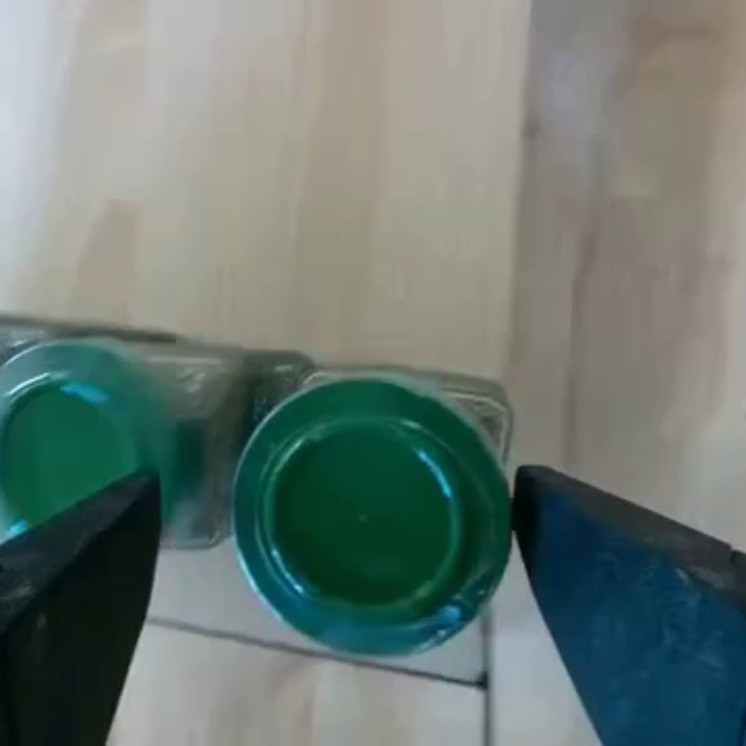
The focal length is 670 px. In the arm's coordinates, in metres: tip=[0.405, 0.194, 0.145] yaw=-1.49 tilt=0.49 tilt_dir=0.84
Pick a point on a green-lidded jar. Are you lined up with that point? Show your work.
Green-lidded jar: at (369, 477)
Spot straight below the gripper: (342, 495)
Offset right in the picture ≈ 0.006 m
Offset up in the picture ≈ 0.004 m
Picture right, in the arm's axes = (cos(yaw), sin(yaw)) = (cos(-1.49), sin(-1.49)) = (0.081, -0.997)
Picture up, in the arm's axes = (-sin(yaw), cos(yaw)) = (0.997, 0.081)
Move = offset right · picture right + offset up · picture up = 0.006 · (0.081, -0.997) + 0.004 · (0.997, 0.081) = (0.004, -0.006) m
Goal = tip + move = (0.405, 0.194) + (0.004, -0.006) = (0.409, 0.188) m
Length of the move = √(0.004² + (-0.006)²) = 0.007 m
Lined up (within 0.02 m)? 0.007 < 0.02, so yes
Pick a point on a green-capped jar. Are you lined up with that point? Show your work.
Green-capped jar: at (102, 407)
Spot straight below the gripper: (342, 495)
Offset right in the picture ≈ -0.040 m
Offset up in the picture ≈ 0.014 m
Picture right, in the arm's axes = (cos(yaw), sin(yaw)) = (cos(-1.49), sin(-1.49)) = (0.081, -0.997)
Picture up, in the arm's axes = (-sin(yaw), cos(yaw)) = (0.997, 0.081)
Move = offset right · picture right + offset up · picture up = -0.040 · (0.081, -0.997) + 0.014 · (0.997, 0.081) = (0.011, 0.041) m
Goal = tip + move = (0.405, 0.194) + (0.011, 0.041) = (0.416, 0.235) m
Length of the move = √(0.011² + 0.041²) = 0.042 m
Lined up (within 0.02 m)? 0.042 ≥ 0.02, so no
